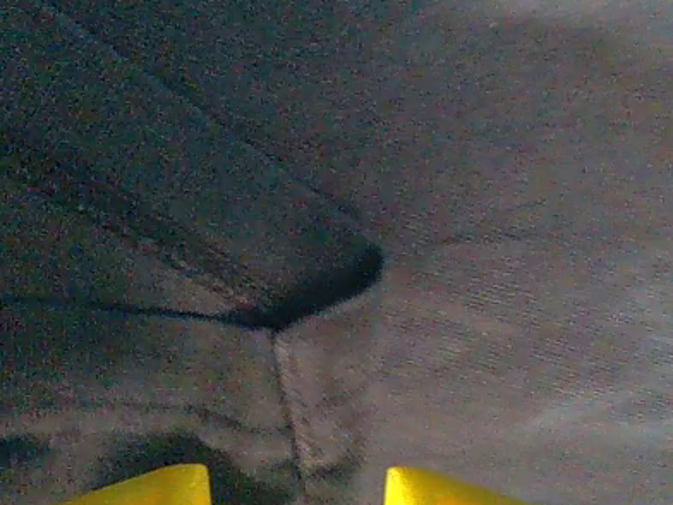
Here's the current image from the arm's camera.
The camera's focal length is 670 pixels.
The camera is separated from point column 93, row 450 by 10 cm.
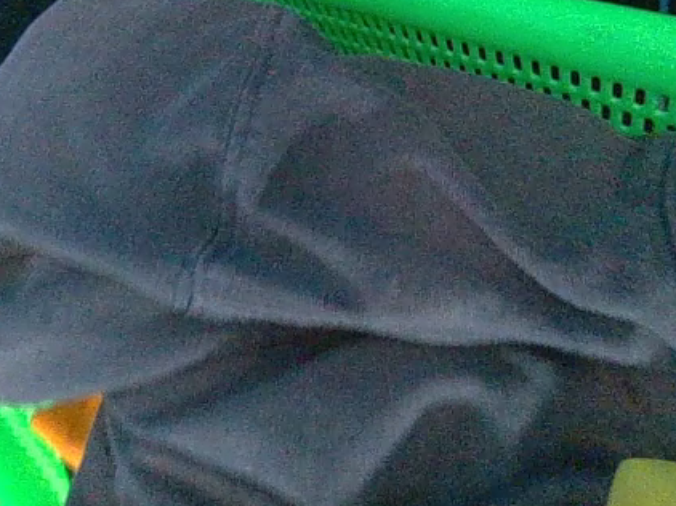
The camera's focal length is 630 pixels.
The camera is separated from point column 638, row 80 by 19 cm.
